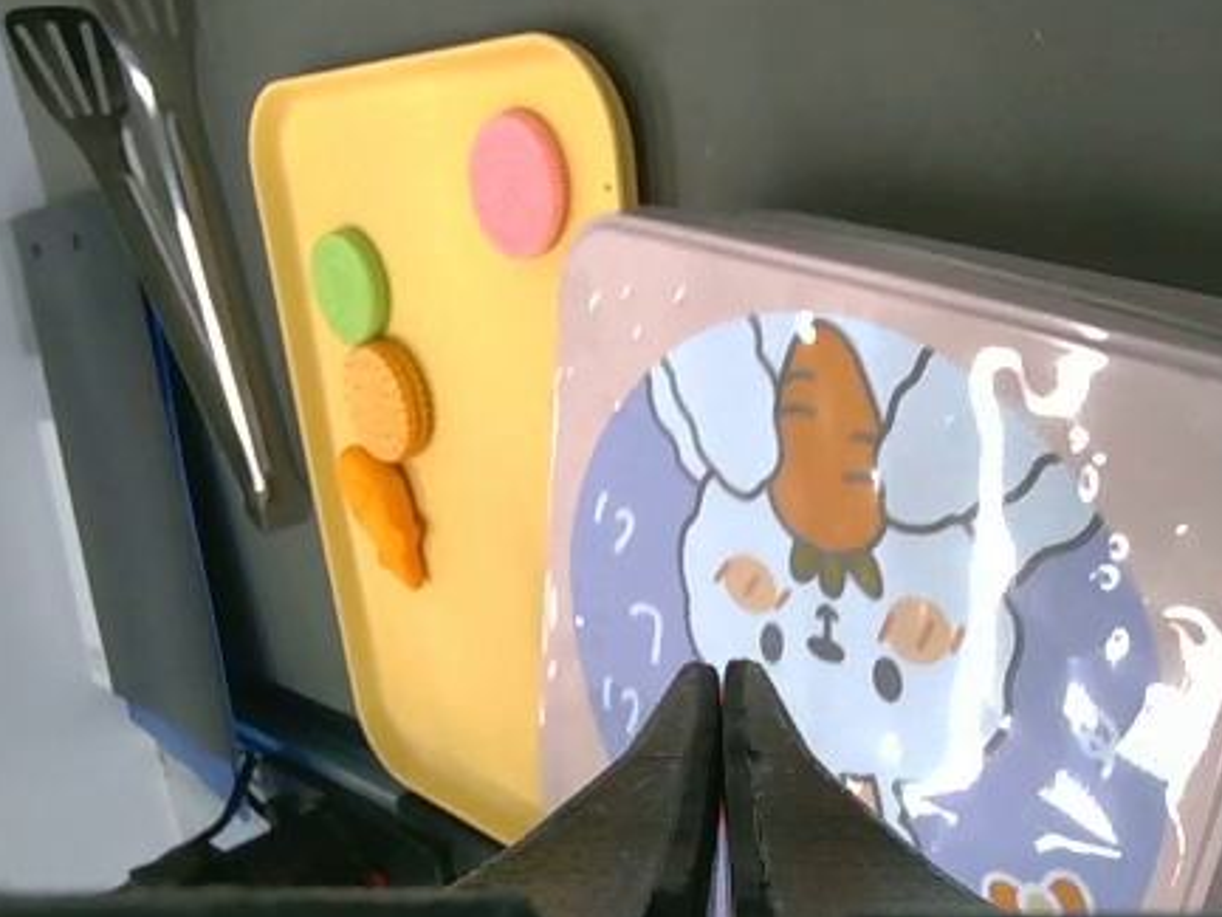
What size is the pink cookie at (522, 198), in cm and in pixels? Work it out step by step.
True size: about 4.3 cm
Edges: (505, 110), (534, 254)
Size in the image = sqrt((534 - 505)^2 + (254 - 110)^2) = 147 px
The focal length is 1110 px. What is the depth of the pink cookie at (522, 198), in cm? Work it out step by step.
Distance = focal length * true size / size in the image = 1110 * 4.3 / 147 = 32.5 cm
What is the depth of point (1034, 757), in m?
0.21
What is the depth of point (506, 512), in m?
0.41
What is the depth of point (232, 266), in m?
0.49
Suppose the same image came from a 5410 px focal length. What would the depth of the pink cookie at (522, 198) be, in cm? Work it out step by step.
Distance = focal length * true size / size in the image = 5410 * 4.3 / 147 = 158.3 cm
